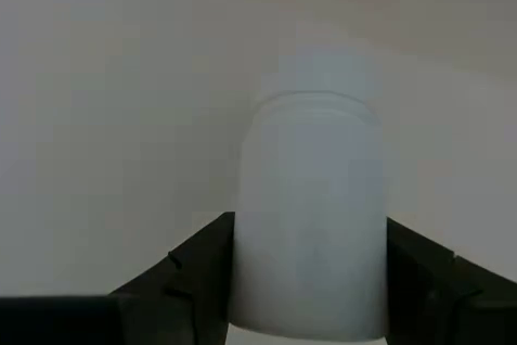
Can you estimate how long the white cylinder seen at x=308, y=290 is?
Approximately 5.8 cm.
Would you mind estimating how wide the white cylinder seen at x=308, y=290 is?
Approximately 3.7 cm.
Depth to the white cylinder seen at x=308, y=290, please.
Approximately 7.6 cm.
